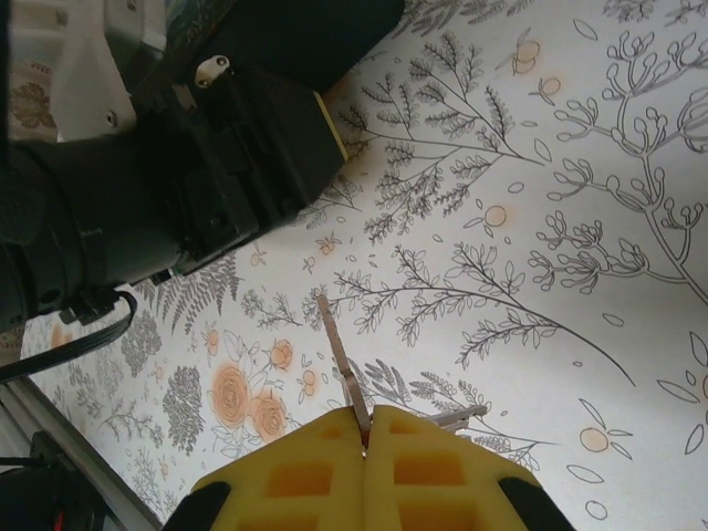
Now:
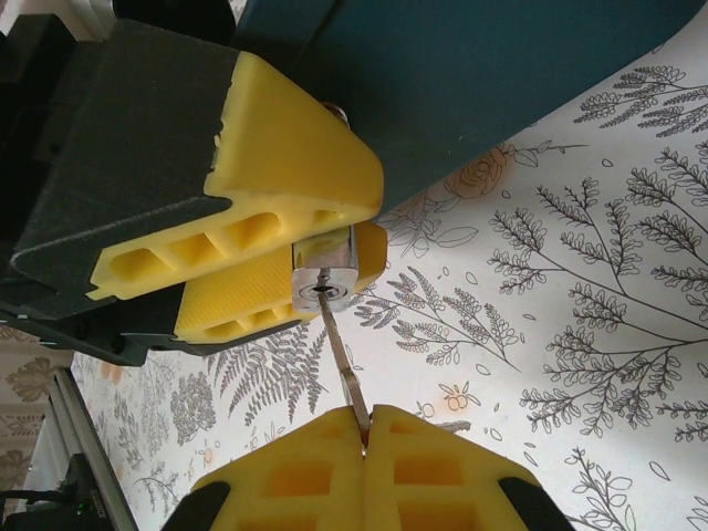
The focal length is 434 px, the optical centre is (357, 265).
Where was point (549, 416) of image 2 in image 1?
[381, 232]
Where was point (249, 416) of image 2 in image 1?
[188, 326]
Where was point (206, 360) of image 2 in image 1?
[147, 298]
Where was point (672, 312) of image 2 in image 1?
[436, 141]
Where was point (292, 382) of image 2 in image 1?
[217, 284]
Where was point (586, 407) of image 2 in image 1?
[400, 217]
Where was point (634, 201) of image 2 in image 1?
[413, 80]
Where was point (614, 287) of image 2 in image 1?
[407, 136]
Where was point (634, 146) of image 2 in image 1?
[410, 45]
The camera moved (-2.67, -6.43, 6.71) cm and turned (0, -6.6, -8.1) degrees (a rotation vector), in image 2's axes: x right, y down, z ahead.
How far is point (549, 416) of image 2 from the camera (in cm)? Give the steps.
Match in image 1: (381, 232)
Lens distortion: small
Without the rotation = (381, 232) rotated by (0, 6.6, 8.1) degrees = (436, 239)
Disparity in y = 239 − 416 = -177 px
Pixels from centre = 239 − 265 = -26 px
Depth = (focal length × move down − pixels from centre × move ahead) / disparity = (434 × (-6.43) − (-26) × 6.71) / (-177) = (-2790.62 − (-174.46)) / (-177) = -2616.16 / (-177) = 14.8 cm
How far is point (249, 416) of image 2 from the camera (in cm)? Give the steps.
Match in image 1: (188, 326)
Lens distortion: small
Without the rotation = (188, 326) rotated by (0, 6.6, 8.1) degrees = (237, 304)
Disparity in y = 304 − 416 = -112 px
Pixels from centre = 304 − 265 = 39 px
Depth = (focal length × move down − pixels from centre × move ahead) / disparity = (434 × (-6.43) − 39 × 6.71) / (-112) = (-2790.62 − 261.69) / (-112) = -3052.31 / (-112) = 27.3 cm
